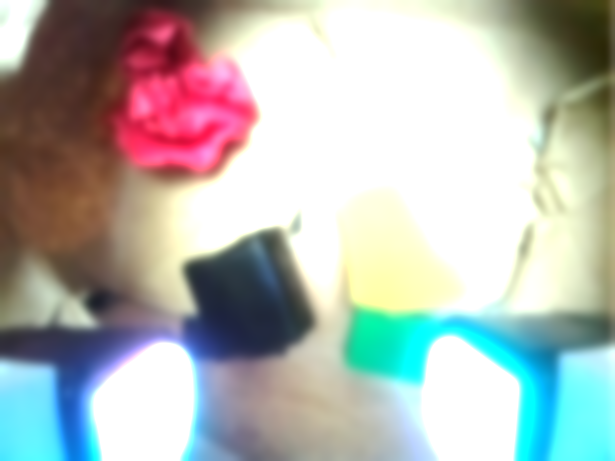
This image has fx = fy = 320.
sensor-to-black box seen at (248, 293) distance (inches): 5.0
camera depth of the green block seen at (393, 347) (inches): 5.4
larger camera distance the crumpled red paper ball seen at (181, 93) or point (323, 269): point (323, 269)
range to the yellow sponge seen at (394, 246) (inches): 4.8
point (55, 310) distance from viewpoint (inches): 3.7
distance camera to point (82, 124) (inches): 5.5
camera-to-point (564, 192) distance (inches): 5.1
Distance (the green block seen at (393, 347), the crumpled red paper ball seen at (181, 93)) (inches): 5.4
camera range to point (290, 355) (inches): 6.2
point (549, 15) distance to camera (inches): 4.9
